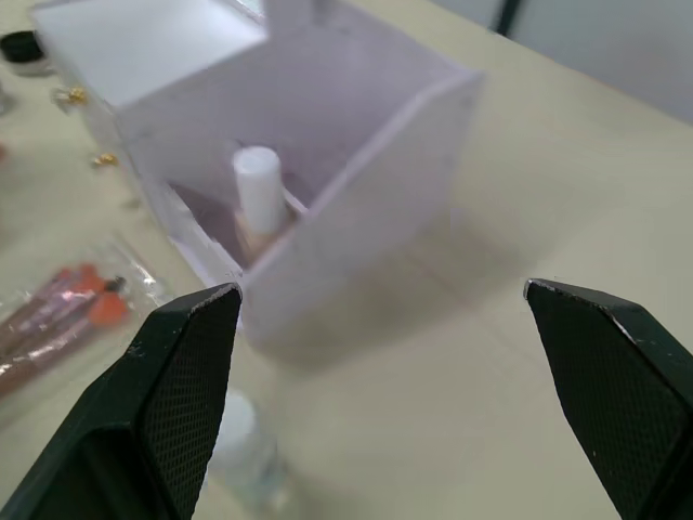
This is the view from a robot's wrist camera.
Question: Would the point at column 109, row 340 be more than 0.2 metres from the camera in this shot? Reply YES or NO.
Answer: YES

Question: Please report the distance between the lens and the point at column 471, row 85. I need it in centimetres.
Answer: about 25.0 centimetres

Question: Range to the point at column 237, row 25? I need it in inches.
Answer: about 11.7 inches

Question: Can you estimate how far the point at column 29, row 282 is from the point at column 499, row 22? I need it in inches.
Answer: about 29.6 inches

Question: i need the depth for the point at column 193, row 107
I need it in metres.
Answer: about 0.263 metres

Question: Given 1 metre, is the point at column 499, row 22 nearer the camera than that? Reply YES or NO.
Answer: YES

